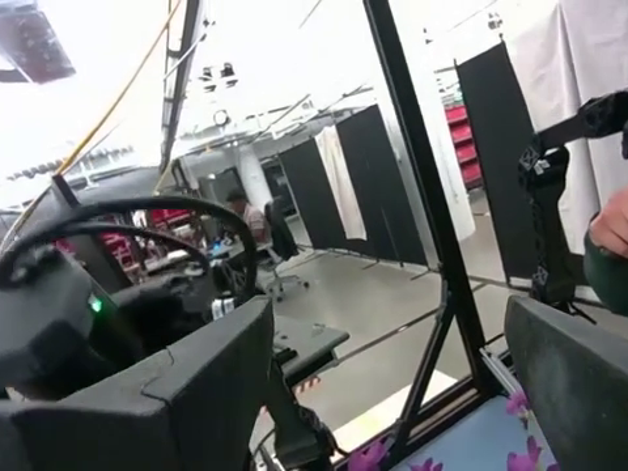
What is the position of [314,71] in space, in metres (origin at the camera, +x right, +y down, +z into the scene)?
(0.017, -1.797, 4.666)

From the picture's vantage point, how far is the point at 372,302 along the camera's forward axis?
3.774 meters

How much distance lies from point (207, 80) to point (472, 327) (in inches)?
180.18

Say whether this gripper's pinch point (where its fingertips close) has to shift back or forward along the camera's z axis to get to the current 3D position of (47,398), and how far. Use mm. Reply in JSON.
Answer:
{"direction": "forward", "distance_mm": 94}

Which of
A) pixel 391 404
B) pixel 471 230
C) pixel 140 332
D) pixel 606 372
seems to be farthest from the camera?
pixel 471 230

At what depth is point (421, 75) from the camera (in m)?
4.071

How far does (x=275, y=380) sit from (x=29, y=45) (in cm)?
351.4

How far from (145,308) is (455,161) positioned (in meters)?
4.392

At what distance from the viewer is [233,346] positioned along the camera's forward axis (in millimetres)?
82

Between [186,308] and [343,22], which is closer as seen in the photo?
[186,308]

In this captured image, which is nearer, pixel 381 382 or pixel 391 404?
pixel 391 404

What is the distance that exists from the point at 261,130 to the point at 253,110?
22.9cm

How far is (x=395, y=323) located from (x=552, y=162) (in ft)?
9.022

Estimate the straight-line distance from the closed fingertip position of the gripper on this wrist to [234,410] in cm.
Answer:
4.5

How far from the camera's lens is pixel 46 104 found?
3637mm

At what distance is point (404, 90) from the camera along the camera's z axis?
2.297 feet

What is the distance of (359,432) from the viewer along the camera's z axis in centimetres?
82.4

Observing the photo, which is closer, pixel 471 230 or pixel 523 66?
pixel 523 66

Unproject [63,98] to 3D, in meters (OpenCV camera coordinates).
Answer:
(-2.043, -1.122, 3.663)

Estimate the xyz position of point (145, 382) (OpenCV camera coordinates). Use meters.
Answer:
(-0.025, 0.022, 0.066)

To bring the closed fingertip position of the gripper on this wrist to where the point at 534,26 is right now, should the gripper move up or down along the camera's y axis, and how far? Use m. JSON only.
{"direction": "up", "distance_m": 1.182}

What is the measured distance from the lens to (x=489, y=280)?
10.972 ft

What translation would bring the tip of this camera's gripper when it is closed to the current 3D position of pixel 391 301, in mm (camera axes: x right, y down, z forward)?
(667, 559, 3559)

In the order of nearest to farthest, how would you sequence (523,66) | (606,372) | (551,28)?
(606,372) → (551,28) → (523,66)

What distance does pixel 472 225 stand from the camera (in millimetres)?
4526

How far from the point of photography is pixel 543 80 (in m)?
2.296

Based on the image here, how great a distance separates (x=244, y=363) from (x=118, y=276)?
0.924m
